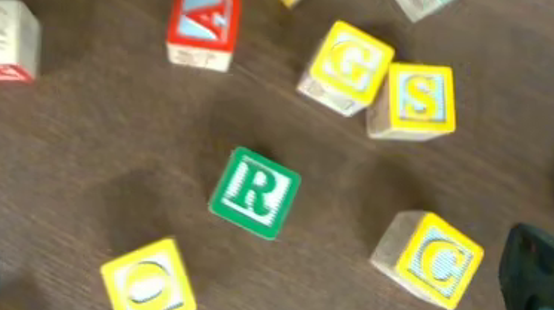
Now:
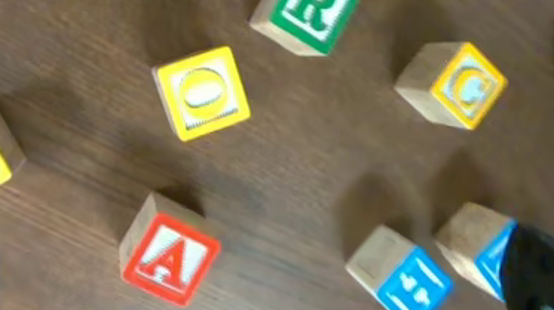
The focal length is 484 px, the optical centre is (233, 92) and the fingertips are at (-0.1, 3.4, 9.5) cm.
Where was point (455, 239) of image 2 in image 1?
out of view
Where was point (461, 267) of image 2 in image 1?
out of view
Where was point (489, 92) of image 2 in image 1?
[465, 266]
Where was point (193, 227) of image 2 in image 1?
out of view
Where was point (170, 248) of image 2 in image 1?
out of view
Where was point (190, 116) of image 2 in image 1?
out of view
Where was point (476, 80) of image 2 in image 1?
[447, 254]
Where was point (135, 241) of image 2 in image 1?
out of view
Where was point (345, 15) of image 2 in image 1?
[288, 197]
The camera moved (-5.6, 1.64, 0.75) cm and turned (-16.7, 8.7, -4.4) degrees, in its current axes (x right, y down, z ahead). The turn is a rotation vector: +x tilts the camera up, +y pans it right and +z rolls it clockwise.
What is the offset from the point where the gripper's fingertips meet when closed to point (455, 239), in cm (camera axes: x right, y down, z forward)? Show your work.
Same point in image 1: out of view, so can't triangulate
Depth by eye ≈ 24.4 cm
Right of the camera = (x − centre x) × depth / focal length = (455 − 233) × 24.4 / 484 = 11.2 cm
Down from the camera = (y − centre y) × depth / focal length = (239 − 92) × 24.4 / 484 = 7.4 cm
From the fingertips = (right, down, depth) − fingertips = (11.2, 7.4, 24.4) − (-0.1, 3.4, 9.5) = (11.3, 4.0, 14.9) cm
Between the fingers? no
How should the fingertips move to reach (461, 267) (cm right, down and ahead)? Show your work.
Same point in image 1: out of view, so can't triangulate
Depth by eye ≈ 24.7 cm
Right of the camera = (x − centre x) × depth / focal length = (461 − 233) × 24.7 / 484 = 11.6 cm
Down from the camera = (y − centre y) × depth / focal length = (267 − 92) × 24.7 / 484 = 8.9 cm
From the fingertips = (right, down, depth) − fingertips = (11.6, 8.9, 24.7) − (-0.1, 3.4, 9.5) = (11.7, 5.5, 15.2) cm
Between the fingers? no
